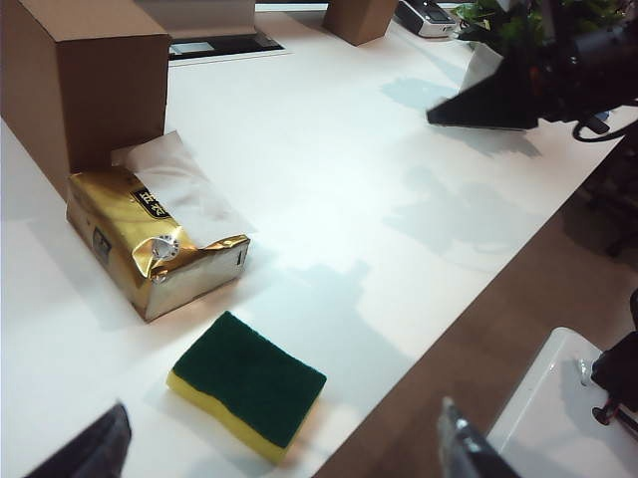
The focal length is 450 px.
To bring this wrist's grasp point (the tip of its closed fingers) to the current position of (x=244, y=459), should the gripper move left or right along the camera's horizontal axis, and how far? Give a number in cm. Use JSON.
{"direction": "left", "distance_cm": 5.1}

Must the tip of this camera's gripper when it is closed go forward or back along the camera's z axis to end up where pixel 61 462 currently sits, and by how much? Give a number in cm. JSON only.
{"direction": "back", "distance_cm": 1.9}

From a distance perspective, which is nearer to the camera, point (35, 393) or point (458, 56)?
point (35, 393)

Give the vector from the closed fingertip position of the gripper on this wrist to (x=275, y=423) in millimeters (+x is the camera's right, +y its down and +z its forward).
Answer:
(-28, 94, 230)

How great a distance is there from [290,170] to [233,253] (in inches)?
8.71

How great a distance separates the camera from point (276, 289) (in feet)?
1.479

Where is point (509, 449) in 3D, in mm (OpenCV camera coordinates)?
(164, 189, 411)

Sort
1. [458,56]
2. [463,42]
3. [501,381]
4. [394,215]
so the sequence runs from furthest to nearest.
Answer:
[501,381] → [463,42] → [458,56] → [394,215]

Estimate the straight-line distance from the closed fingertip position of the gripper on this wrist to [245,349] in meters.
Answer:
0.277

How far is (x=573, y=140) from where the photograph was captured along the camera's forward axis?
1.042 metres

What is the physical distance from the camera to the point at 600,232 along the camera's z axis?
2434 millimetres

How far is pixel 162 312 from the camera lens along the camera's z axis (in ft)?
1.264

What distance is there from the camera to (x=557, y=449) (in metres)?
0.427

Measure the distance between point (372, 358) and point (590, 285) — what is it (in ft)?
6.467

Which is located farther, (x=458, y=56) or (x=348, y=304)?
(x=458, y=56)

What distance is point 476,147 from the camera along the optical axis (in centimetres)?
84.0

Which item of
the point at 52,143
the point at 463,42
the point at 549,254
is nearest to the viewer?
the point at 52,143

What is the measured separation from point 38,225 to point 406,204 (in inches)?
17.08

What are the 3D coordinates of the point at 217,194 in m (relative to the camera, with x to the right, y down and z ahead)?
(-0.108, -0.045, 0.446)

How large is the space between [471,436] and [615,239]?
2.789 m

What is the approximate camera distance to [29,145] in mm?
458

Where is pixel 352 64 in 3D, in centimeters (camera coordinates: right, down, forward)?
(5.1, -36.2, 93.0)

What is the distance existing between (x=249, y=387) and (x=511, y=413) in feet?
0.878

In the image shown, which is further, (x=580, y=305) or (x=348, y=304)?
(x=580, y=305)

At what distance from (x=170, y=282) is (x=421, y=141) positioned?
1.799 feet

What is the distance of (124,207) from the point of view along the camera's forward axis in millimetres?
380

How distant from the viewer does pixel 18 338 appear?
1.111 ft
